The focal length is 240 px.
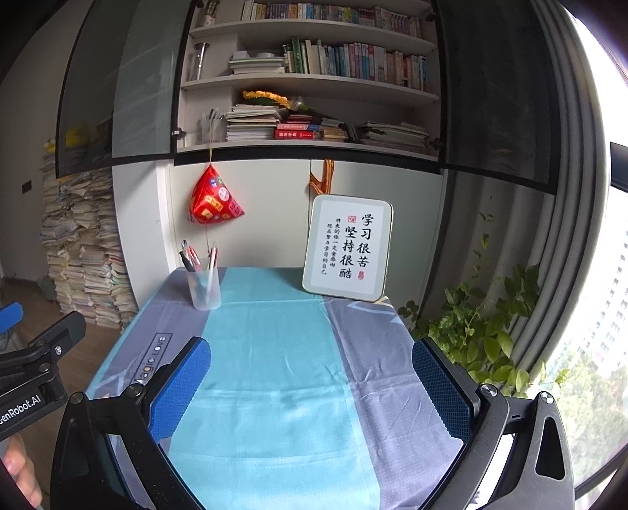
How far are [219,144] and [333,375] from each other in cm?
78.8

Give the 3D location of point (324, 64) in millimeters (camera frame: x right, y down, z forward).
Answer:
(45, -782, 766)

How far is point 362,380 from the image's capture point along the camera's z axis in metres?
0.330

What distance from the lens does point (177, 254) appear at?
2.825 feet

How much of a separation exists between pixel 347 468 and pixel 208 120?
100.0 centimetres

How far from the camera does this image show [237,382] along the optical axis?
0.313 meters

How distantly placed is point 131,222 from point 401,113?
1277mm

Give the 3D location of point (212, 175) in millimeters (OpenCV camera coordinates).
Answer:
(-330, -265, 713)

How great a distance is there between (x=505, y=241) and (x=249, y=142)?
35.15 inches

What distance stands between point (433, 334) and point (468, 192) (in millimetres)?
569

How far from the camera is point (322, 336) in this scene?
0.429 metres

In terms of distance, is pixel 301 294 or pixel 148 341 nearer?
pixel 148 341

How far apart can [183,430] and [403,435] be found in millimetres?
288

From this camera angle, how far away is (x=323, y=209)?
1.886ft

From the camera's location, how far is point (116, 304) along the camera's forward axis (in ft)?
3.075

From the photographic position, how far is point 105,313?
38.11 inches

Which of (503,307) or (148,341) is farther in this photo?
(503,307)

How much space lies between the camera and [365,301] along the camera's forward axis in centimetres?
54.1

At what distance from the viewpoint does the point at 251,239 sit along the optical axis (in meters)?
0.865

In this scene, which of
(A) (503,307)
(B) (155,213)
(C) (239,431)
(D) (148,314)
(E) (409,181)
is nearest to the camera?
(C) (239,431)

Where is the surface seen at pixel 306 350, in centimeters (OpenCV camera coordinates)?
(-1.3, 16.3, 39.1)

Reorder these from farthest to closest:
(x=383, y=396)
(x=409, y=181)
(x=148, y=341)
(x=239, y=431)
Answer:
1. (x=409, y=181)
2. (x=148, y=341)
3. (x=383, y=396)
4. (x=239, y=431)
